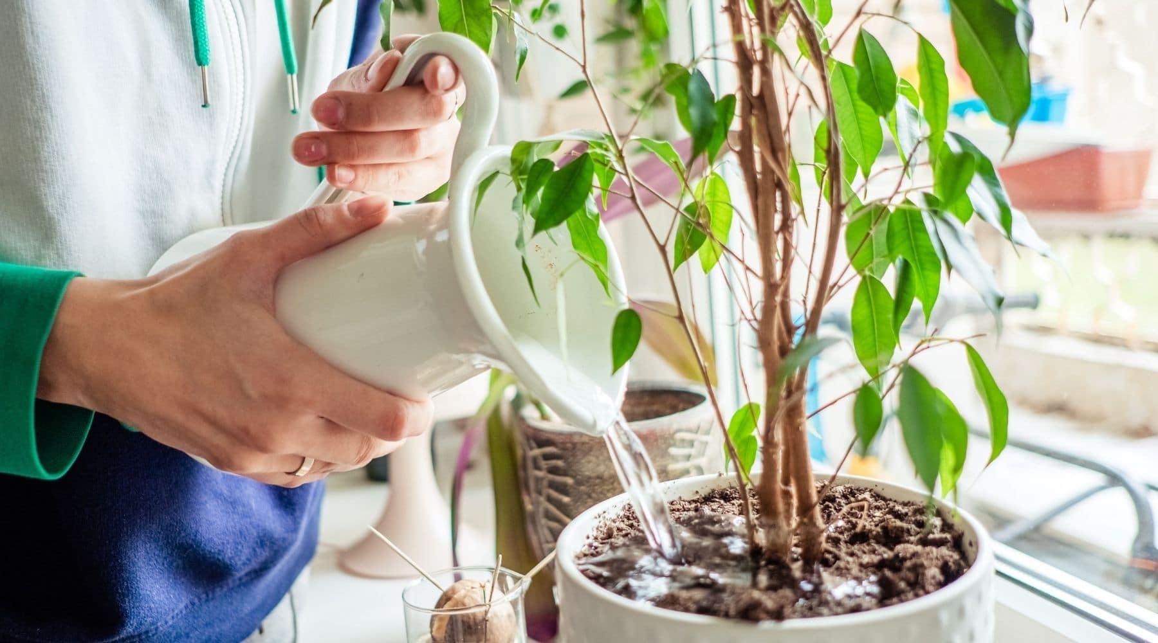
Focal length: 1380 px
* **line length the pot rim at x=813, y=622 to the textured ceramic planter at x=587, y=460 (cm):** 39.0
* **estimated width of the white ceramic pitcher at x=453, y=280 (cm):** 16.1
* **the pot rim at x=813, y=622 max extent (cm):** 18.7
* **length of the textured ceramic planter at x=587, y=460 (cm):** 14.3
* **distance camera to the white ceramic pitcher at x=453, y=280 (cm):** 62.1
